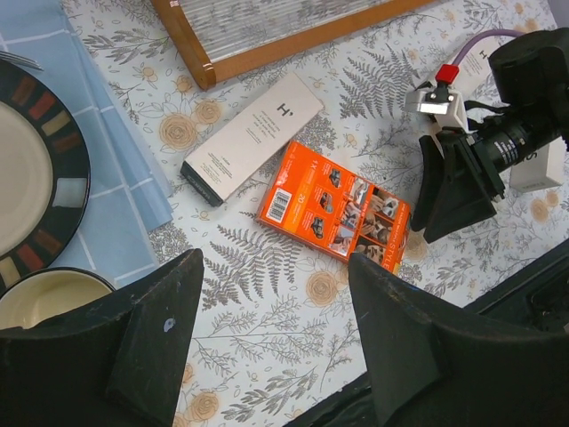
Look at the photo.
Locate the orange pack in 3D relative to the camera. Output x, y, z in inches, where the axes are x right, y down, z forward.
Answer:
(1.7, -0.6, 15.4)
